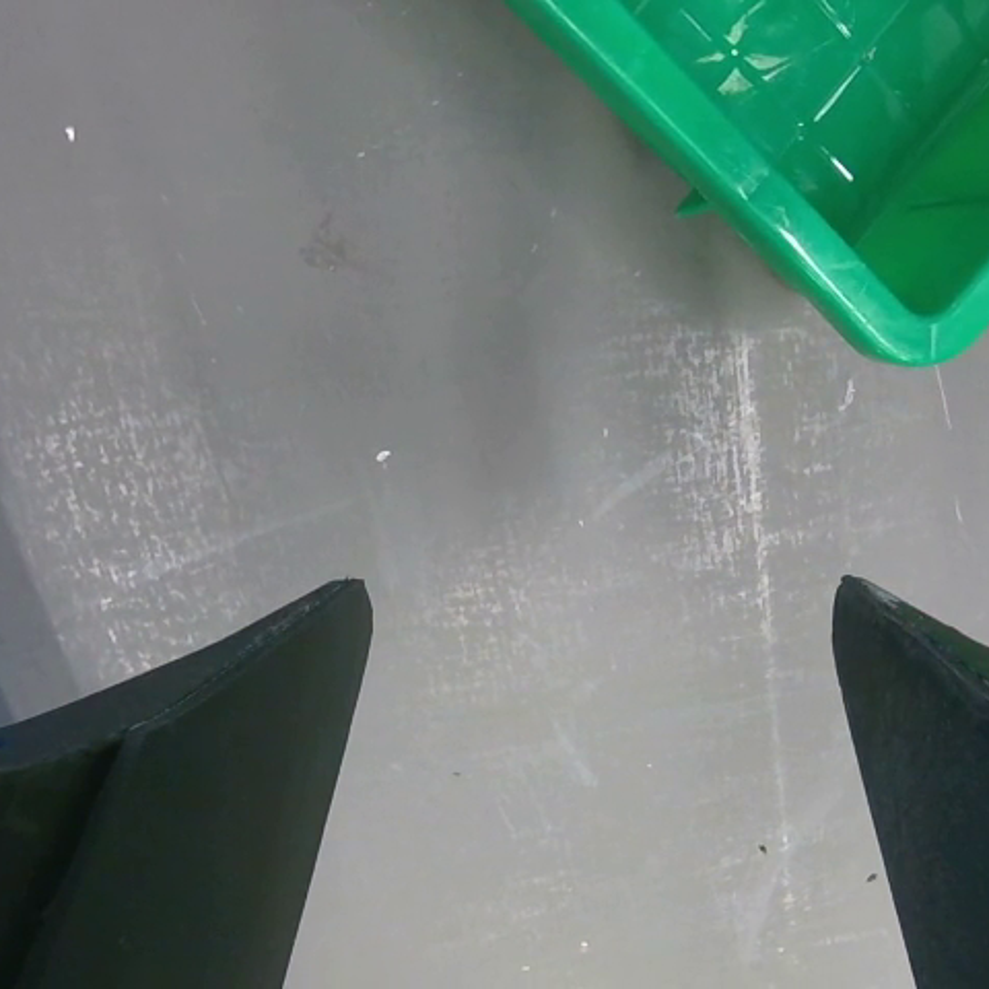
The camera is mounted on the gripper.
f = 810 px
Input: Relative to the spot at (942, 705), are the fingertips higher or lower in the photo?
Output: The fingertips are higher in the photo.
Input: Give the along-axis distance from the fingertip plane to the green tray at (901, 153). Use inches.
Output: Approx. 5.5 inches.
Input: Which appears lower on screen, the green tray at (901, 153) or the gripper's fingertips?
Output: In the frame, the gripper's fingertips appear lower than the green tray at (901, 153).
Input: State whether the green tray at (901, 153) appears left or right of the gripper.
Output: Confirmed: right.
